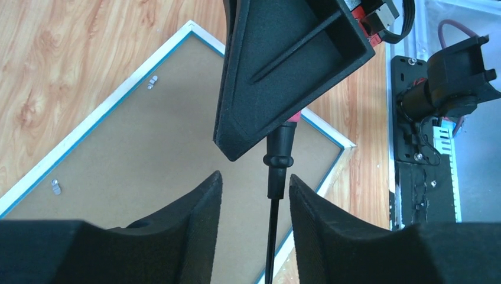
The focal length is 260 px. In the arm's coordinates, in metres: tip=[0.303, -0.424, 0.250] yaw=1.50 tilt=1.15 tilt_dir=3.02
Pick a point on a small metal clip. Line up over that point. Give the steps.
Small metal clip: pixel (56, 189)
Where the gripper would land: (236, 200)
Gap right in the image ≈ -0.235 m
Gap up in the image ≈ 0.005 m
Image right, in the arm's axes = (cos(yaw), sin(yaw)) = (cos(1.50), sin(1.50)) = (0.071, 0.997)
Image up, in the arm's axes = (-sin(yaw), cos(yaw)) = (-0.997, 0.071)
Move = gap right · image right + gap up · image up = -0.235 · (0.071, 0.997) + 0.005 · (-0.997, 0.071) = (-0.022, -0.234) m
Target = tip + move = (0.303, -0.424) + (-0.022, -0.234) = (0.281, -0.658) m
Length of the move = √((-0.022)² + (-0.234)²) = 0.235 m
Lined up to begin with (within 0.02 m)? 0.235 ≥ 0.02, so no
